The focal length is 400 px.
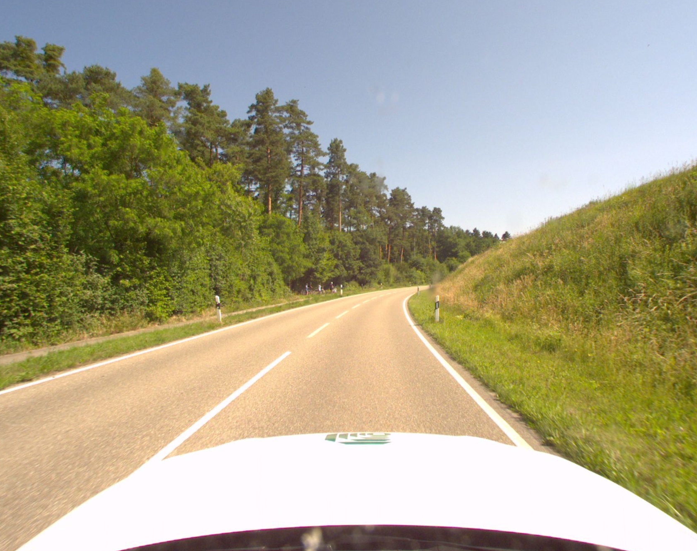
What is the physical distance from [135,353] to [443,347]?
6.72 m

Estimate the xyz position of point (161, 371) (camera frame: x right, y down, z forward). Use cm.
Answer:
(-319, 162, 690)

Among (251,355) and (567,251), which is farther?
(567,251)

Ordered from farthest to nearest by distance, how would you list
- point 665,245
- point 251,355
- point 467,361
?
point 665,245 > point 251,355 > point 467,361

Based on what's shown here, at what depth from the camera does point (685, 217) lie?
10.6 meters

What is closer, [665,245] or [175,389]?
[175,389]

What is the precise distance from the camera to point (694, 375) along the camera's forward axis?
488 centimetres

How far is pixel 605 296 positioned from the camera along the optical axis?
30.7 ft

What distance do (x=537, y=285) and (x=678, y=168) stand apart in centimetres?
542

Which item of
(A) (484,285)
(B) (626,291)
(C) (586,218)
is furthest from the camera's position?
(A) (484,285)

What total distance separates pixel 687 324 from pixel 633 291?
2.48 m

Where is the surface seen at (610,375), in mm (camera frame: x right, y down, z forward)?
(3624, 1370, 5535)

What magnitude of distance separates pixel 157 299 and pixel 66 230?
5213mm

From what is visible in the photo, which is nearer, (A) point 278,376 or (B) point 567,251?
(A) point 278,376

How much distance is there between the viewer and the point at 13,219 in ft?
36.9

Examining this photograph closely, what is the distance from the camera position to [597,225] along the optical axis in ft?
48.6

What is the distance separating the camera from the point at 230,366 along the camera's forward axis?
7.21 metres

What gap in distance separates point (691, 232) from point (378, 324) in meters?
8.83

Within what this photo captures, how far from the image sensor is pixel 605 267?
1138 cm

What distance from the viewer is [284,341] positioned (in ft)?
33.4

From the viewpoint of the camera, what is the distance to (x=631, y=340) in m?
6.48

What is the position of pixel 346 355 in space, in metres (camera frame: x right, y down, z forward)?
(-0.04, 1.62, 8.27)

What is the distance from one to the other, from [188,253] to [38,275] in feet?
28.0
